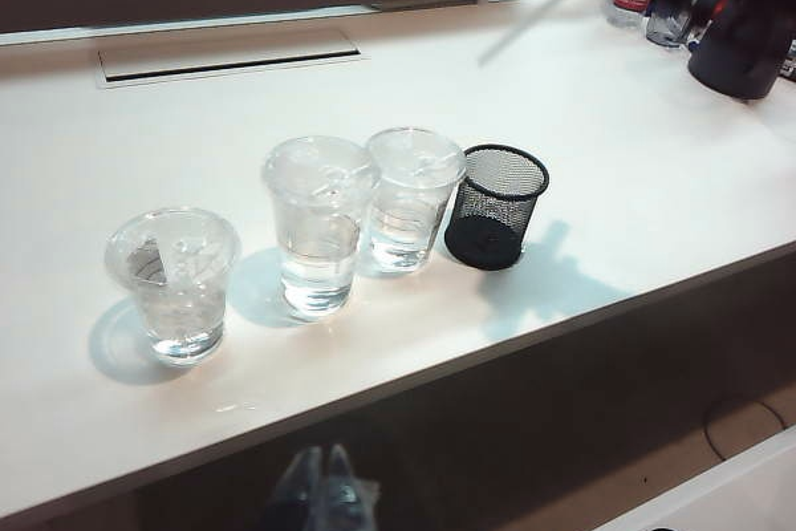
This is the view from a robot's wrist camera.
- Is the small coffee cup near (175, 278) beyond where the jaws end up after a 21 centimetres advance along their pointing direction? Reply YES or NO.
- YES
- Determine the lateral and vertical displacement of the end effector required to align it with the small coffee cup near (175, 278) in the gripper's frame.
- left by 14.7 centimetres, down by 16.7 centimetres
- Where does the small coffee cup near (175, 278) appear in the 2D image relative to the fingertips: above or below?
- above
